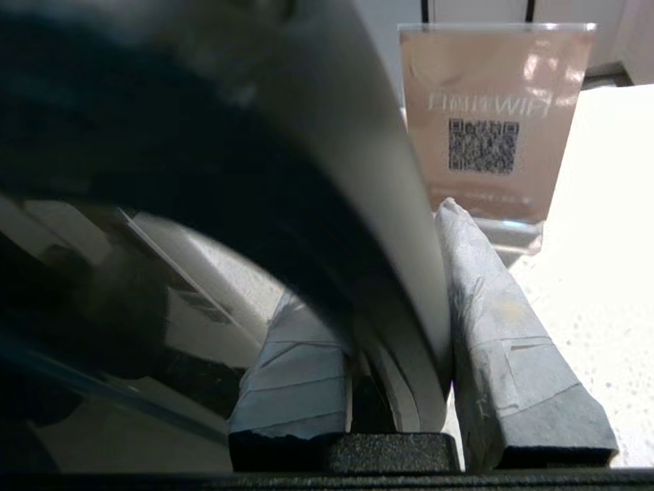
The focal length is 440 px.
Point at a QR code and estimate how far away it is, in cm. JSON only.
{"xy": [481, 142], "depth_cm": 28.8}
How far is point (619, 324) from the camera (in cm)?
28.2
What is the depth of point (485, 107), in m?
0.268
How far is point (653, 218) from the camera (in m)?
0.327
